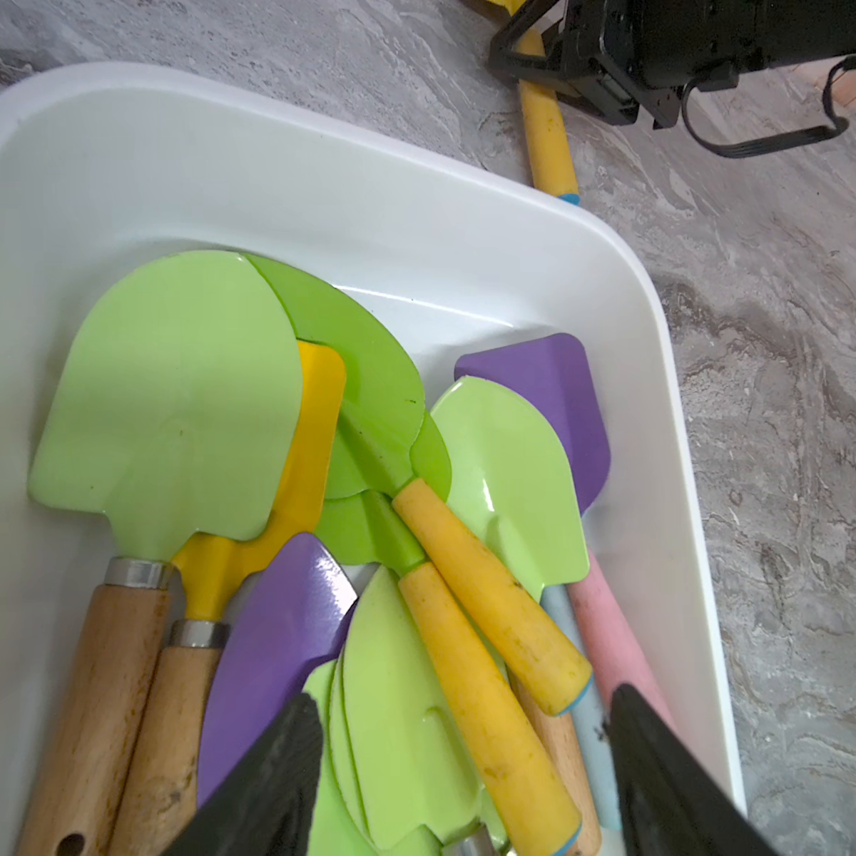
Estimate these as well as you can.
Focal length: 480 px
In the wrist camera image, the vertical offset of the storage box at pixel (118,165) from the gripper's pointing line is 0.092 m up.
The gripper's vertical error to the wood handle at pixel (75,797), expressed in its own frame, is 0.055 m down.
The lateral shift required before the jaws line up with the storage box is 0.106 m left.
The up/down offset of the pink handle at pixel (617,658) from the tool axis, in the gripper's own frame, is 0.079 m down.
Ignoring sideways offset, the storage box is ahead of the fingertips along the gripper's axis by 0.104 m.
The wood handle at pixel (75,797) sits 0.122 m from the gripper's fingertips.
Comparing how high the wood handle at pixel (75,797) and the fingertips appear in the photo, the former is lower.
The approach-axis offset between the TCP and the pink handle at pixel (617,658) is 0.077 m.
